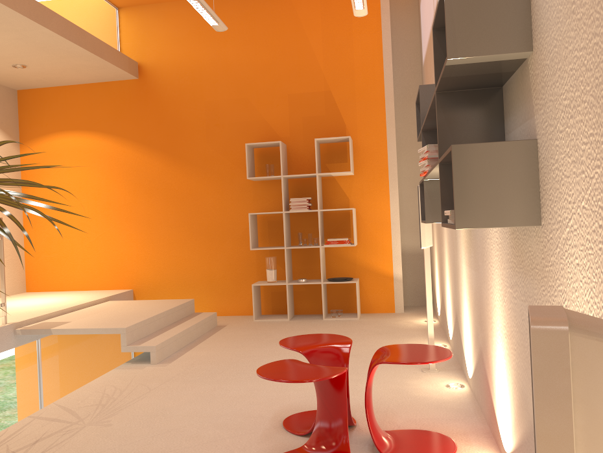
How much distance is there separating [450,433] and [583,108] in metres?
2.07

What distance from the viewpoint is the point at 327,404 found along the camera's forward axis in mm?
2724

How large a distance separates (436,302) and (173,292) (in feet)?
10.2

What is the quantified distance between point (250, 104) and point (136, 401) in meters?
4.10

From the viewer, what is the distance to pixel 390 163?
6599 millimetres

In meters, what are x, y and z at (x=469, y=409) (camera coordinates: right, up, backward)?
(0.95, -1.03, -3.27)

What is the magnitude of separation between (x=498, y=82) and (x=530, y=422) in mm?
1224

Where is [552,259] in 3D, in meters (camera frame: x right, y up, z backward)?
(0.72, -0.10, -1.66)

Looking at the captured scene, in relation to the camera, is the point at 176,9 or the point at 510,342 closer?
the point at 510,342

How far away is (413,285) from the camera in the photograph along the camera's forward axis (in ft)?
23.2

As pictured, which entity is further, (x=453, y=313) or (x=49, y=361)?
(x=49, y=361)

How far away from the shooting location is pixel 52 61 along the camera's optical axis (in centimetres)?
614

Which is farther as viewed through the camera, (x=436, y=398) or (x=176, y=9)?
(x=176, y=9)

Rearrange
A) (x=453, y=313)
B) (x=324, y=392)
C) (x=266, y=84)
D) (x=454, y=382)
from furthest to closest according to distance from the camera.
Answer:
(x=266, y=84) → (x=453, y=313) → (x=454, y=382) → (x=324, y=392)

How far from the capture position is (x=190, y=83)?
6944 mm

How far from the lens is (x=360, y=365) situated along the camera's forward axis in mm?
4332

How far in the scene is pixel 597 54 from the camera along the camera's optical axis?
4.04 ft

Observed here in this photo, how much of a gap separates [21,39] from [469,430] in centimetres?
512

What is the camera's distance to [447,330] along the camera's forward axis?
508 centimetres

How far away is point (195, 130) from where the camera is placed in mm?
6945

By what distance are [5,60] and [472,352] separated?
5.48 metres

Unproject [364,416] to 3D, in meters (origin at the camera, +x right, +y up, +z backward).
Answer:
(0.35, -1.06, -3.22)

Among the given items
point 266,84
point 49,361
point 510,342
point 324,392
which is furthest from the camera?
point 266,84
